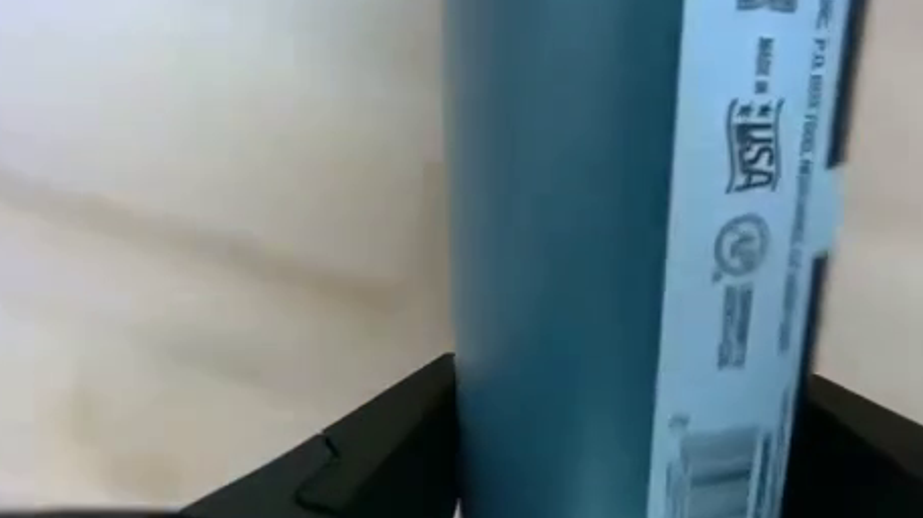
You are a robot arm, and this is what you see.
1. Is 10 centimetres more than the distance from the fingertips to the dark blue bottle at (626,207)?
yep
